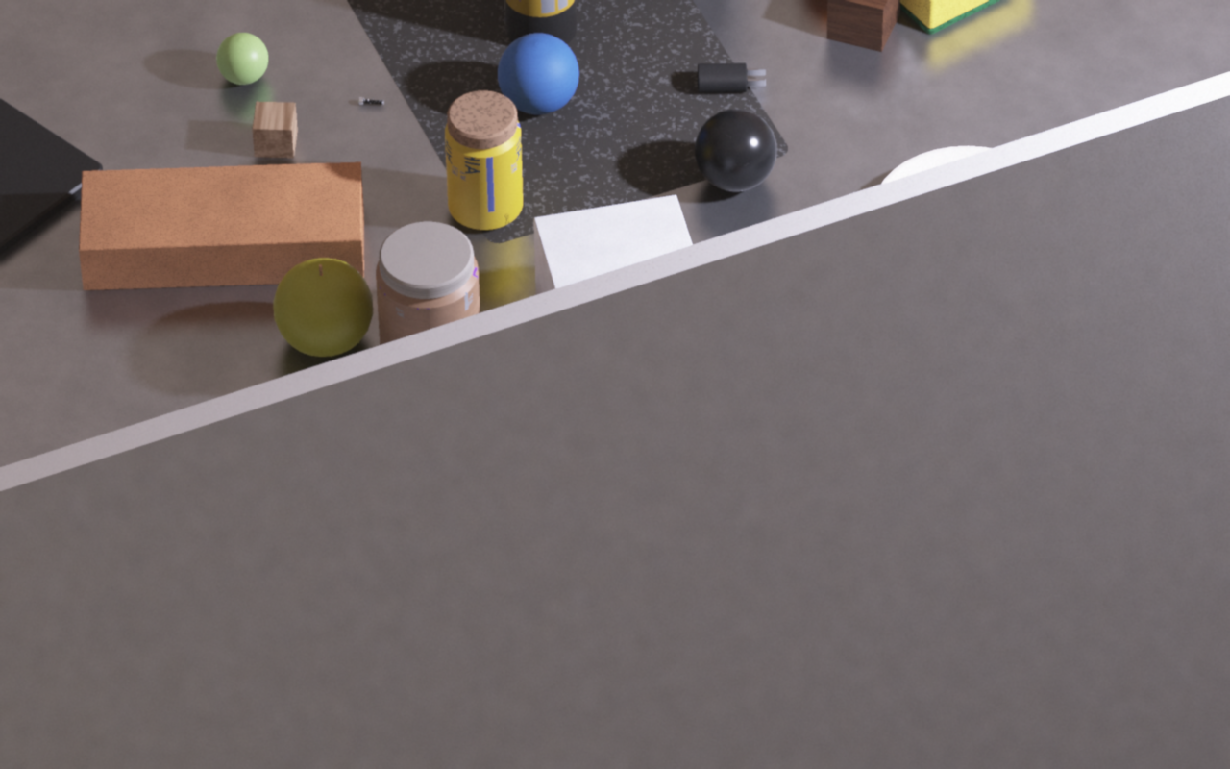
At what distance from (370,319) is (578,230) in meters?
0.18

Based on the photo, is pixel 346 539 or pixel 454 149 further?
pixel 454 149

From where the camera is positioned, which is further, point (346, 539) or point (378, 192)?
point (378, 192)

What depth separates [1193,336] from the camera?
387.1cm

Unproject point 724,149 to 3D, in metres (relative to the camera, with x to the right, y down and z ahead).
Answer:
(0.087, -0.188, 4.234)

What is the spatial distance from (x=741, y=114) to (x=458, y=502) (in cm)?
69.9

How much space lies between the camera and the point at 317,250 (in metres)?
4.19

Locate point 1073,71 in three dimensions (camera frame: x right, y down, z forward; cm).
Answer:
(38.0, -25.9, 437.5)

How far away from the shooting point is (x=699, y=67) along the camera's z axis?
4.35 m

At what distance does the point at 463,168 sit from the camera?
165.37 inches

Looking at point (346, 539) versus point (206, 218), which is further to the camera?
point (206, 218)

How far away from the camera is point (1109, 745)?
13.742ft

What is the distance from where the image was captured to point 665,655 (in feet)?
12.69

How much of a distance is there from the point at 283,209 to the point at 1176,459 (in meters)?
0.75

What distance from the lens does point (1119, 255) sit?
377.0 centimetres

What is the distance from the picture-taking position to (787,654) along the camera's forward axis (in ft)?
12.89

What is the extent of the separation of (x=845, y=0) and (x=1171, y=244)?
0.65 metres
